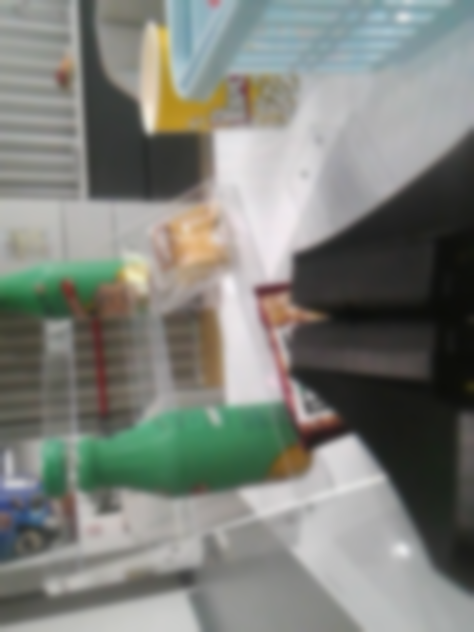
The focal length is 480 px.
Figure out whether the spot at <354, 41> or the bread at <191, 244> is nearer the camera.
the spot at <354, 41>
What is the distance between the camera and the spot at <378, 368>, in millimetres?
82 millimetres
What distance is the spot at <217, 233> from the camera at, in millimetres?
509 millimetres
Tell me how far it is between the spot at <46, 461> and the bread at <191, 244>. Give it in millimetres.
262 millimetres
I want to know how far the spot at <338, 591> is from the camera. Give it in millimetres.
564 millimetres
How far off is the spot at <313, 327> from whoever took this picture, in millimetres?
109 millimetres
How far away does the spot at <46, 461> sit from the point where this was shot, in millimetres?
343 millimetres
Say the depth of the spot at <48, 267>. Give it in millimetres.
525 millimetres
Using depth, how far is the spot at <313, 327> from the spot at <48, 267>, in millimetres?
466 millimetres
